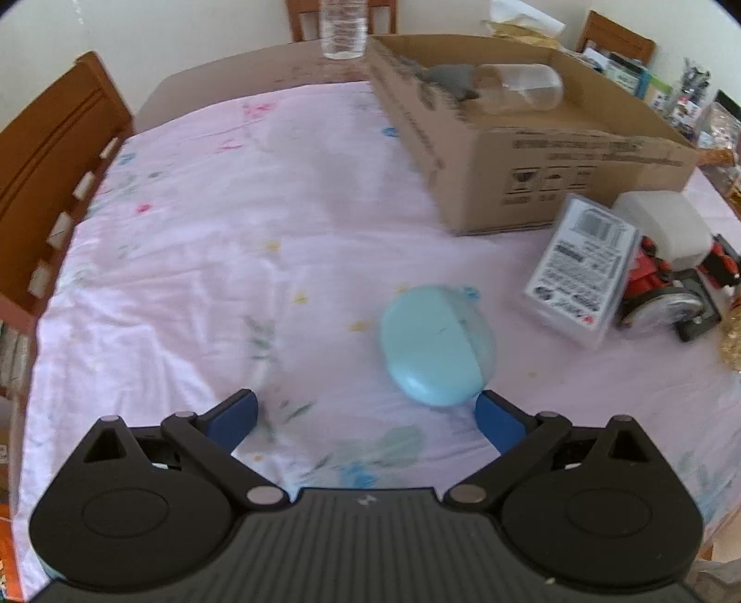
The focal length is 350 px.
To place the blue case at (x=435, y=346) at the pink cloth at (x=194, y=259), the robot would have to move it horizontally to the left in the image.
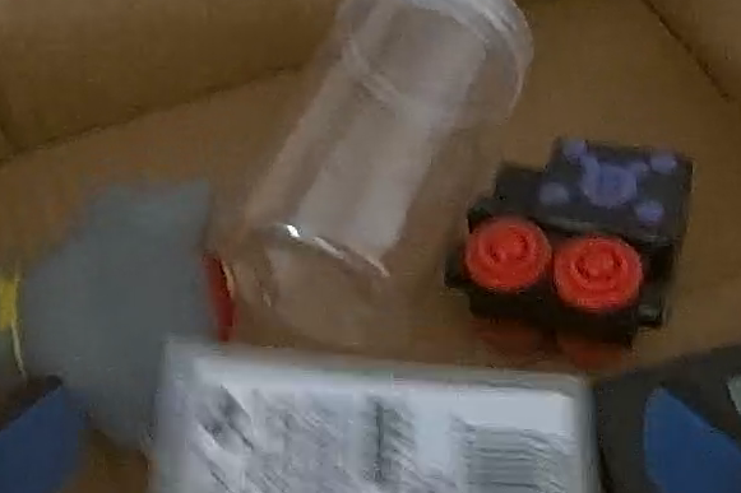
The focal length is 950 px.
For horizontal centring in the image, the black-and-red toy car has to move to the left.
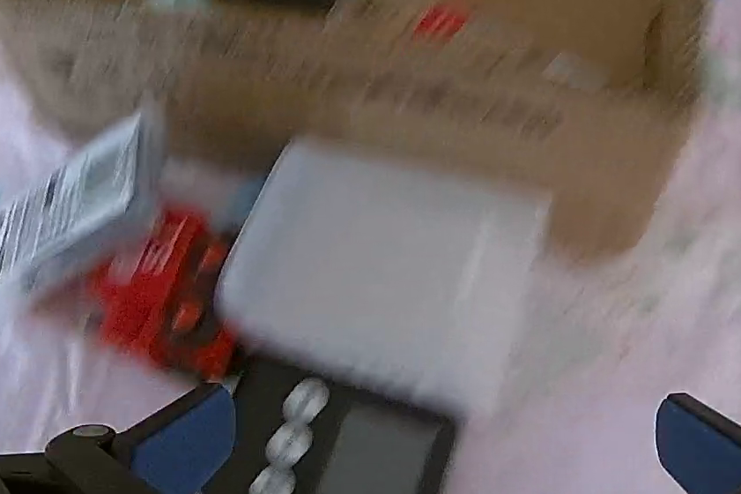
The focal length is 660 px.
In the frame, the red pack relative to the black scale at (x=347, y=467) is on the left.
